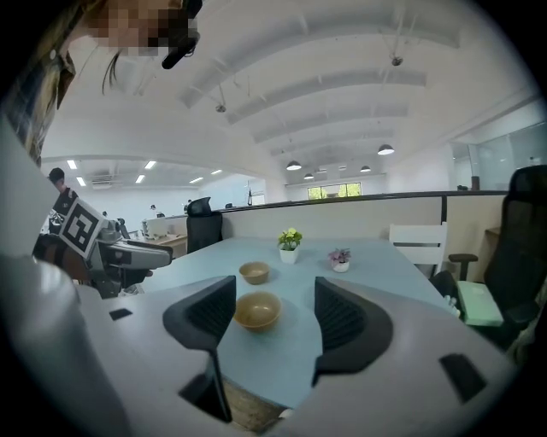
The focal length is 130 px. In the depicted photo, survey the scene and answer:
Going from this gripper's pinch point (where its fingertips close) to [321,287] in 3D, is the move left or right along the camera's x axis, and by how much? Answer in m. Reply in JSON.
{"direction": "right", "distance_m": 0.040}

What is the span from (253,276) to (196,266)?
372 mm

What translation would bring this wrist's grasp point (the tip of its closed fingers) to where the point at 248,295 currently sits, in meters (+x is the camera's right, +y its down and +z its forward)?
(-0.062, 0.159, 0.196)

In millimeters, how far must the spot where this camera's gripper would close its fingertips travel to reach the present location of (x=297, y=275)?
397

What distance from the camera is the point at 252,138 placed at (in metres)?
4.450

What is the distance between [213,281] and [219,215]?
41.41 inches

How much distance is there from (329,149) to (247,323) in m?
6.129

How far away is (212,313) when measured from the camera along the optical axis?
60 millimetres

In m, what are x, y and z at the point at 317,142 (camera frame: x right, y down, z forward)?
(1.694, -2.851, 4.544)

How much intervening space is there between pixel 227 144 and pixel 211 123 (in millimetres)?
831

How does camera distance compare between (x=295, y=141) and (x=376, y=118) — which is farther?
(x=295, y=141)

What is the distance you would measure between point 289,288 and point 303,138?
17.178ft

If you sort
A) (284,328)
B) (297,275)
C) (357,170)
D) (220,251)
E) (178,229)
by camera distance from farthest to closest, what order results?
(357,170) → (178,229) → (220,251) → (297,275) → (284,328)

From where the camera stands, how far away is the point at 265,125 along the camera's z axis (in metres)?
3.798

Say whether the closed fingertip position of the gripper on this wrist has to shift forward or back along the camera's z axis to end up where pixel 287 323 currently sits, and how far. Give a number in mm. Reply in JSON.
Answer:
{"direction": "forward", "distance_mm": 138}

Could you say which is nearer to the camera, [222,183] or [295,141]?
[295,141]

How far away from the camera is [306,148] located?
4846 millimetres

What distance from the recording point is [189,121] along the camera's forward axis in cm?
247.8

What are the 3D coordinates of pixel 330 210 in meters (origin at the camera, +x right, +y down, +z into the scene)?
(0.355, -0.031, 0.780)

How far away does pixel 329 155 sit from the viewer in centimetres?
532.5

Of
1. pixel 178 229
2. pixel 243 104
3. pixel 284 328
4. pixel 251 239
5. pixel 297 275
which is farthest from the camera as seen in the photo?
pixel 243 104

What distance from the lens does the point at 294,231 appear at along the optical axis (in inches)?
20.87

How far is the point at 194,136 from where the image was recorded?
2710mm

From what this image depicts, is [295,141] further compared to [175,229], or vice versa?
[295,141]

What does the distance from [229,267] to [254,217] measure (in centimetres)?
52.4

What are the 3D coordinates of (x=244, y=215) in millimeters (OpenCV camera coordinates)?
(-248, 2, 1063)

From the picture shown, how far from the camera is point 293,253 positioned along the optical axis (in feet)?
1.727
